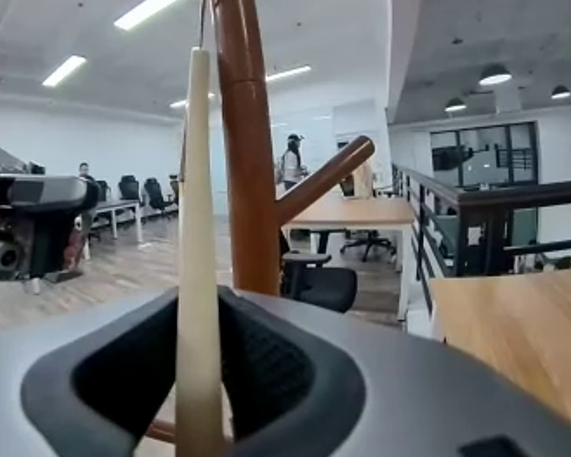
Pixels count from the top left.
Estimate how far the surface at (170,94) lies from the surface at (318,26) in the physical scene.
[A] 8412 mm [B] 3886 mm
B
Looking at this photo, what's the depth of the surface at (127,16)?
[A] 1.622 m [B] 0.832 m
A
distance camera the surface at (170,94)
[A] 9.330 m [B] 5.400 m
B
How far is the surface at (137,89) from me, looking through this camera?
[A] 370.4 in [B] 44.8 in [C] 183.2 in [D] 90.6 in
C
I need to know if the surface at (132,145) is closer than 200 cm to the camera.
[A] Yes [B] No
B
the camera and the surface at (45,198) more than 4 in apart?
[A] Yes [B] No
A
